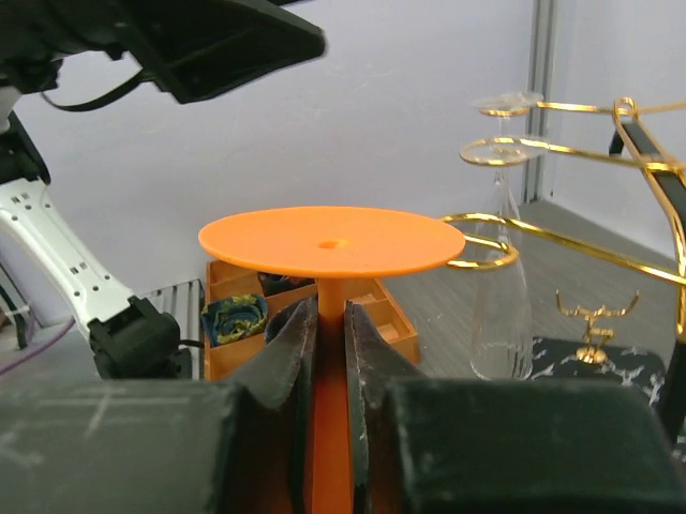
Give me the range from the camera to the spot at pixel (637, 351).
18.4 inches
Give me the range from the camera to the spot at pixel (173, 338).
18.8 inches
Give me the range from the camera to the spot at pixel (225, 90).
9.0 inches
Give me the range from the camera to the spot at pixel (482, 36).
29.2 inches
